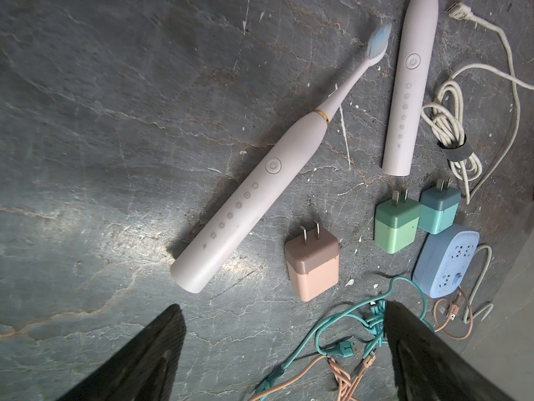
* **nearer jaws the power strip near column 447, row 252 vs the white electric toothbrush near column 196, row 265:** The white electric toothbrush.
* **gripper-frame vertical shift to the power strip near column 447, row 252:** 107 millimetres down.
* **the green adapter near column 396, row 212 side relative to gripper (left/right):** Right.
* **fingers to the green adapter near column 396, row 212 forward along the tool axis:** 125 millimetres.
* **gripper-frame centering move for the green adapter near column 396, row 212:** 109 millimetres to the right / 28 millimetres down.
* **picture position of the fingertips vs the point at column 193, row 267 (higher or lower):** Lower.
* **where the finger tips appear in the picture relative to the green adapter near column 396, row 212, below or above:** Below.
